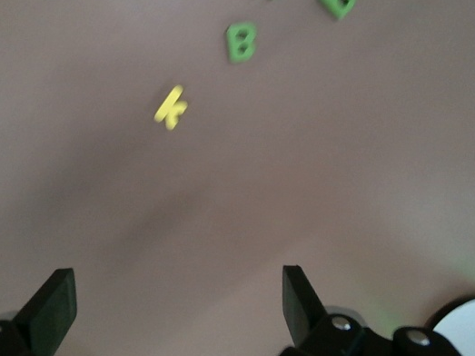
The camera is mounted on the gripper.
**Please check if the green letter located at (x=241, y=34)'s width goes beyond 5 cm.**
No

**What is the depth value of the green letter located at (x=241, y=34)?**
32.3 cm

